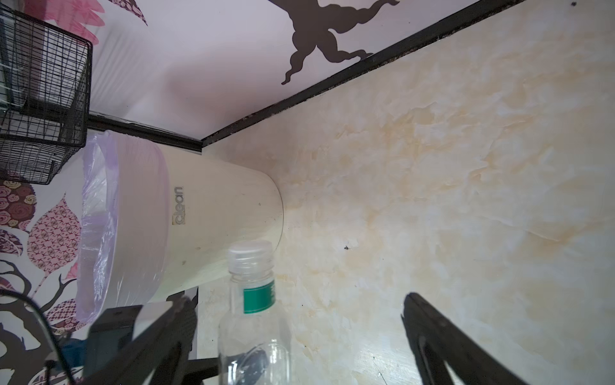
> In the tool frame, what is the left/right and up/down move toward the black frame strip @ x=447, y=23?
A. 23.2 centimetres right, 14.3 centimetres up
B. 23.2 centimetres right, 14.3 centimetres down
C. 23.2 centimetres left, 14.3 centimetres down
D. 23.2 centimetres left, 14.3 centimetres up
A.
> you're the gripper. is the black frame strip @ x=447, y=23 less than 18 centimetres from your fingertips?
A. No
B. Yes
A.
